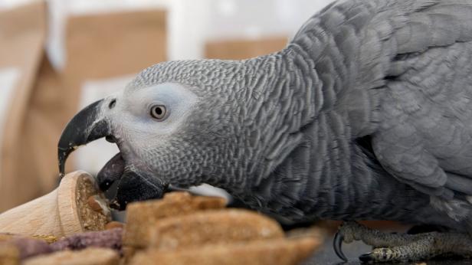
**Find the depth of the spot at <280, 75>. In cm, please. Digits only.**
46.8

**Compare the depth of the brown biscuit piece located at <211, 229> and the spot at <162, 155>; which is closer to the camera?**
brown biscuit piece located at <211, 229>

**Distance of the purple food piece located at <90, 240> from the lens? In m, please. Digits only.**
0.387

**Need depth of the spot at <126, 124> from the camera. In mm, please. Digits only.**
468

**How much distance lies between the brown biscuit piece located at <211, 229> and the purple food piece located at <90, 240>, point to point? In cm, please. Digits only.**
7.2

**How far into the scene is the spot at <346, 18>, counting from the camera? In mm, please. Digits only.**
489

